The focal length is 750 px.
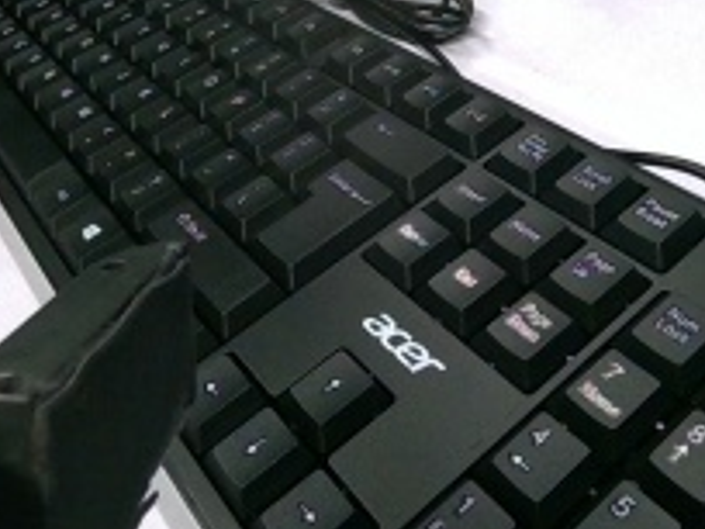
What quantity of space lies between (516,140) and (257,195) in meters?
0.070

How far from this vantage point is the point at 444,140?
205mm

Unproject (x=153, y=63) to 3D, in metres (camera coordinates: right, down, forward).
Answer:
(-0.070, -0.071, 0.269)

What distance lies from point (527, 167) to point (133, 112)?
0.442 ft

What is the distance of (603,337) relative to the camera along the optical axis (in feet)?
0.490

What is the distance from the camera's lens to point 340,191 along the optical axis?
0.641 ft

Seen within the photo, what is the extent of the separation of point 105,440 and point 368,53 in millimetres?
186

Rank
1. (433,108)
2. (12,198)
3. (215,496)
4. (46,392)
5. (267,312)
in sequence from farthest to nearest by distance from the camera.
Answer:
(12,198)
(433,108)
(267,312)
(215,496)
(46,392)

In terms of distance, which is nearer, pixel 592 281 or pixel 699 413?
pixel 699 413

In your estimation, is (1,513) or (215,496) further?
(215,496)

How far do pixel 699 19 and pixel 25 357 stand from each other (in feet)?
0.819

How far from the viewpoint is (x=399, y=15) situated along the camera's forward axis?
27.9cm

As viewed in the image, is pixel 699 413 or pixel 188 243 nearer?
pixel 699 413

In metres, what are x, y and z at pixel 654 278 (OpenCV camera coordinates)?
(0.064, 0.003, 0.155)

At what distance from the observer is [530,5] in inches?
10.94

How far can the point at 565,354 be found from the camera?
0.150 metres

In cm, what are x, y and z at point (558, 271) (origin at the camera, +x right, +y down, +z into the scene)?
(4.5, 0.1, 16.0)

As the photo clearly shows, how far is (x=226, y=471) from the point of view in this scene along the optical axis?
15.0 centimetres

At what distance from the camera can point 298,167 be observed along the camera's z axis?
0.206 m

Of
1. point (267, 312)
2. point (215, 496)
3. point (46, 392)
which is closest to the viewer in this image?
point (46, 392)

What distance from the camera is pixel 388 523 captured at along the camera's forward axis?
13.6 centimetres

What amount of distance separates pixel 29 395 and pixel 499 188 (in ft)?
0.447
